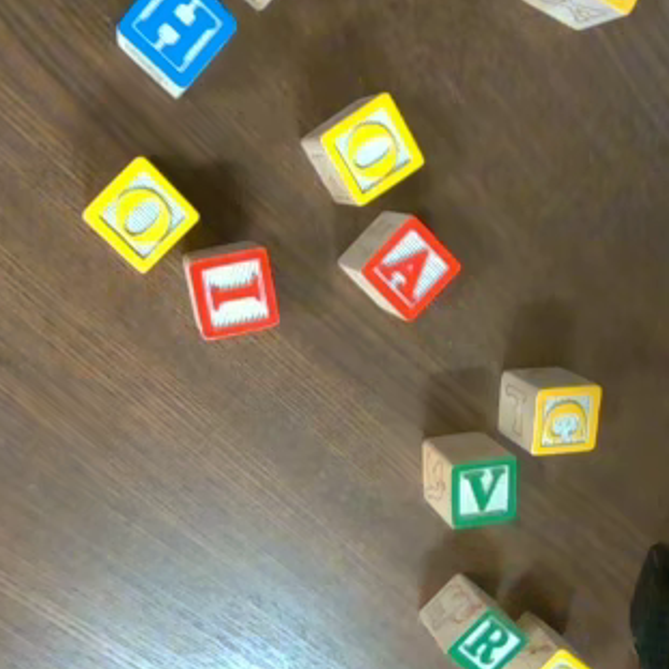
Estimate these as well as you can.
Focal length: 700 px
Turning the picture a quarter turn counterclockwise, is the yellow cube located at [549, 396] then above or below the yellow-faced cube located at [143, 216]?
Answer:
Above.
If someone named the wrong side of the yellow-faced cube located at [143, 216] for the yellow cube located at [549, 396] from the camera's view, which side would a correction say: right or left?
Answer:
Right.
